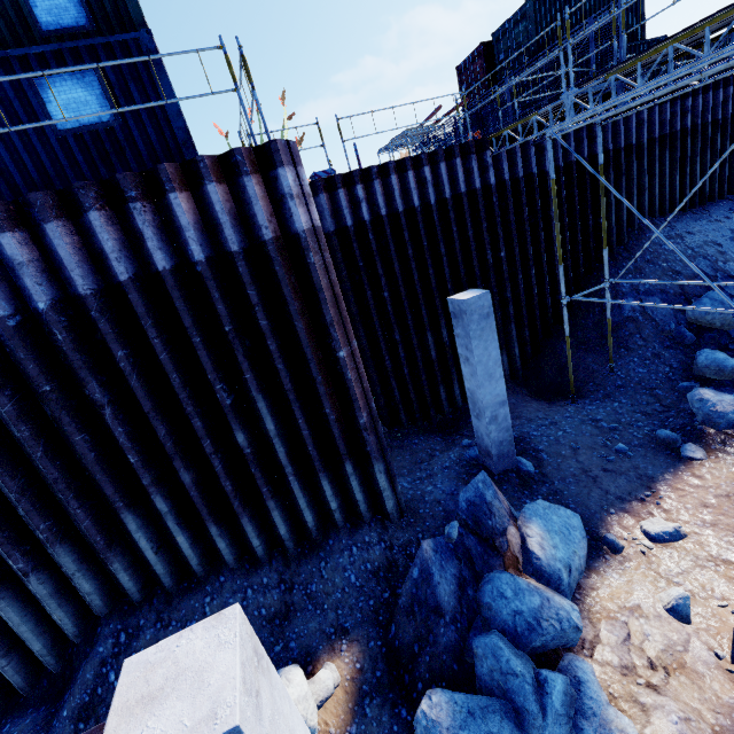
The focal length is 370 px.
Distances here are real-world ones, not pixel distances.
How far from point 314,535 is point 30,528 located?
170 inches

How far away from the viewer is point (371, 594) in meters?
6.44

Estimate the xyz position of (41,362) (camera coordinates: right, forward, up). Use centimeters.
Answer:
(-435, 491, 5)

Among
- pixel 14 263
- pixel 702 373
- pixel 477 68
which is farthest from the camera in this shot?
pixel 477 68

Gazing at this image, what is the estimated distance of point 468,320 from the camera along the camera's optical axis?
7.22 metres

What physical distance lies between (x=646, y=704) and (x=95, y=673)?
7.52 metres

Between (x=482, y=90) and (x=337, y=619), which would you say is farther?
(x=482, y=90)

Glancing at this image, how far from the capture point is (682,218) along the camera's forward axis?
13078mm

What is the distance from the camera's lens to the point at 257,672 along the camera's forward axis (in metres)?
1.94

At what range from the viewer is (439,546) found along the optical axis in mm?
5527

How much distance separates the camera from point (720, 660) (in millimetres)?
4449

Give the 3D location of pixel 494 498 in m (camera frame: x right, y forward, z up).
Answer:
(2.12, 6.09, -2.18)

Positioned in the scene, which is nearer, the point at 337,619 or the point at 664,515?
the point at 337,619

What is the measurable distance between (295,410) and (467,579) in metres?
3.69

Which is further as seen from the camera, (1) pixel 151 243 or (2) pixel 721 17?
(2) pixel 721 17

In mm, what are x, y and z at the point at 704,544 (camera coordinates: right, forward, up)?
(5536, 6016, -2904)

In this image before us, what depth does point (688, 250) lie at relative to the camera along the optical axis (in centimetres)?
1223

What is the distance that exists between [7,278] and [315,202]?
646 cm

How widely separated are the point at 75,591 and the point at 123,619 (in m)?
0.88

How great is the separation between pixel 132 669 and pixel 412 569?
4406 mm

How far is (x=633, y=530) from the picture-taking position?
6.57 meters

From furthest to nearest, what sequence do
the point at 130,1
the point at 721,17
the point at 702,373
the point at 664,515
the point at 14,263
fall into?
the point at 702,373
the point at 130,1
the point at 664,515
the point at 721,17
the point at 14,263

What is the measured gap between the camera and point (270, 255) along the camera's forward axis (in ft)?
17.9
